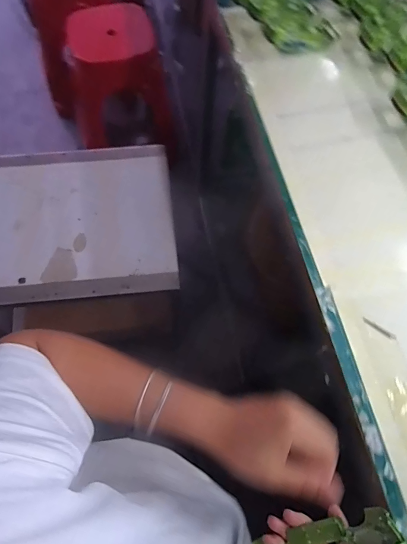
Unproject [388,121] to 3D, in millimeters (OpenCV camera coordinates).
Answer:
(271, -219, 553)

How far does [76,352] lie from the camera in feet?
1.04

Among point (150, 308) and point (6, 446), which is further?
point (150, 308)

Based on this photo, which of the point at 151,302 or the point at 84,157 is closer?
the point at 84,157

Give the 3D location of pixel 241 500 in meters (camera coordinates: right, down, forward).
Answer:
(0.052, 0.317, 0.460)

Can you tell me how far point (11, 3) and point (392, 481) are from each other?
225.6cm

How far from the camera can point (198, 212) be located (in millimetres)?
1207

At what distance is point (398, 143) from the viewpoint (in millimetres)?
529

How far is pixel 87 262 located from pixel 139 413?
527mm

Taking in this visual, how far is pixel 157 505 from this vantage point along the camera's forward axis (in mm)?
263

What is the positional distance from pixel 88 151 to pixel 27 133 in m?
0.89

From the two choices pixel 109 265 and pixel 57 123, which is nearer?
pixel 109 265

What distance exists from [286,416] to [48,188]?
77.5 cm

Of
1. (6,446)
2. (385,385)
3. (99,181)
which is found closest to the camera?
(6,446)

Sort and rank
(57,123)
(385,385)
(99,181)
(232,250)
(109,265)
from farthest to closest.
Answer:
1. (57,123)
2. (232,250)
3. (99,181)
4. (109,265)
5. (385,385)

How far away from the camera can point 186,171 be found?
1272 mm

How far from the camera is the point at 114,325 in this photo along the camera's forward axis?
104.0cm

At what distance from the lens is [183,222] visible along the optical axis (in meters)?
1.27

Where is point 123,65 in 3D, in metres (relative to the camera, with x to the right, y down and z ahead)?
(-0.263, -0.657, 1.186)

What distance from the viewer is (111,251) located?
783 millimetres

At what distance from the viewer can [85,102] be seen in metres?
1.22

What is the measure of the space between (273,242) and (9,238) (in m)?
0.59

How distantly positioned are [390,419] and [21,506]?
0.36 m
